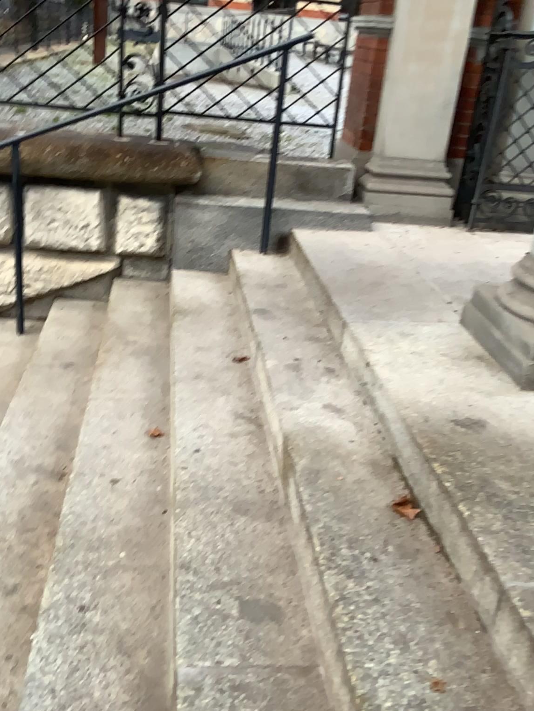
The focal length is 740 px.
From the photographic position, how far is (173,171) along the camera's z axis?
3.98m

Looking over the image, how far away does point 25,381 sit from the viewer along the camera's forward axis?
342cm

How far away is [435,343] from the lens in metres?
2.70

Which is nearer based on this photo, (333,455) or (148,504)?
(333,455)

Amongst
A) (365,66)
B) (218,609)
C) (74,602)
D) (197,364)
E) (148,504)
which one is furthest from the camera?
(365,66)

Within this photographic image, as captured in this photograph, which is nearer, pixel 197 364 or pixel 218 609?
pixel 218 609

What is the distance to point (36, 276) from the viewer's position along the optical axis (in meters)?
4.17

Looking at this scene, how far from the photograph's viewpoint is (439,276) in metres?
3.46

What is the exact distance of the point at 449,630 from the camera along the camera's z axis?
159 cm

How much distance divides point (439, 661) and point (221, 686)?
1.47 ft

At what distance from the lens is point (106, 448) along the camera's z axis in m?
2.60

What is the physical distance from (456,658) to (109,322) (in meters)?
2.64

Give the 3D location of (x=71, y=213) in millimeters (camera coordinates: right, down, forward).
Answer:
(-1106, -802, 4138)

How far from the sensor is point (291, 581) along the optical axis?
6.16ft

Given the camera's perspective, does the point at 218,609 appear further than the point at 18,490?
No

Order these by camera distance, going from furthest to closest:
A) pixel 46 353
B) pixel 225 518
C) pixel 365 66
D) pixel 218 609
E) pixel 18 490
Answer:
1. pixel 365 66
2. pixel 46 353
3. pixel 18 490
4. pixel 225 518
5. pixel 218 609

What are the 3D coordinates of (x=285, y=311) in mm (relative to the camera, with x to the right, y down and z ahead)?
(78, -191, 3212)

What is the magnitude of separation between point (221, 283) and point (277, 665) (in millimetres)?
2514

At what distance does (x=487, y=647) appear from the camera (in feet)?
5.08

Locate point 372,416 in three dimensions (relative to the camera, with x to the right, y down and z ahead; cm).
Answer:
(34, 20, 243)

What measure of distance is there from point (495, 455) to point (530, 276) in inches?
30.5

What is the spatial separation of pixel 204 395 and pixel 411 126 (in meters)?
2.38

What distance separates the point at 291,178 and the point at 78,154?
1.21 metres
